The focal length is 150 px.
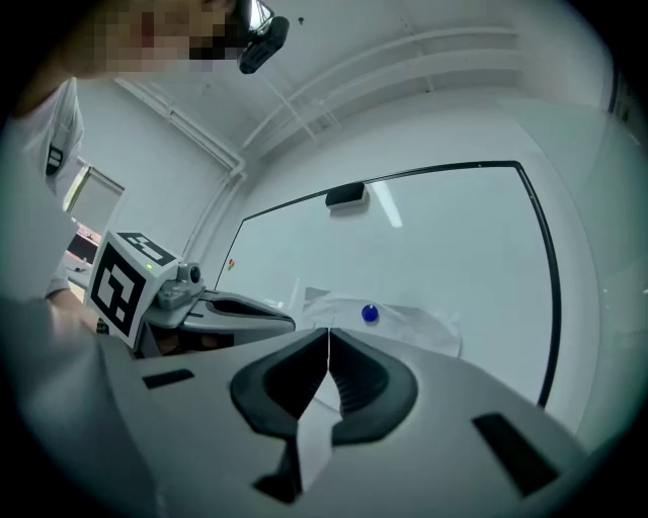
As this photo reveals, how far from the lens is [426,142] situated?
67.9 centimetres

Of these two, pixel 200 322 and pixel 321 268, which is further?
pixel 321 268

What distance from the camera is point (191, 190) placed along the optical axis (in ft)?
5.254

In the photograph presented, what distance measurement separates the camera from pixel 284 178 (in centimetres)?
163.9

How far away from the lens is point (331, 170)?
3.697 feet

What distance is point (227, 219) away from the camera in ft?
6.625

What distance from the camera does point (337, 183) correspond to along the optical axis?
98.9cm

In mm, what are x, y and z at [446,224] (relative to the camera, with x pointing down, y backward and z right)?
(-58, -233, 217)

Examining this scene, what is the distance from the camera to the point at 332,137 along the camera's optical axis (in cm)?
145.9

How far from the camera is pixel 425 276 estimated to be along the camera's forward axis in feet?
0.739

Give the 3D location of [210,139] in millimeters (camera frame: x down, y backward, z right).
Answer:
(-1567, -1442, -1553)

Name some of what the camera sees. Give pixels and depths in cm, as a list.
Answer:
- sheet (405, 321): 21.7 cm

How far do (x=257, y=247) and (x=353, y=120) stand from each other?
1.807 metres

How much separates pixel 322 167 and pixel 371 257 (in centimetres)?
122.7

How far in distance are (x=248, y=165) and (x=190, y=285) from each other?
2.907 metres

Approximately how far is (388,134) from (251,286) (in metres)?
1.340

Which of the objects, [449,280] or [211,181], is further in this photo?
[211,181]

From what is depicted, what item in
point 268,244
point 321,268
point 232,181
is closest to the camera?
point 321,268
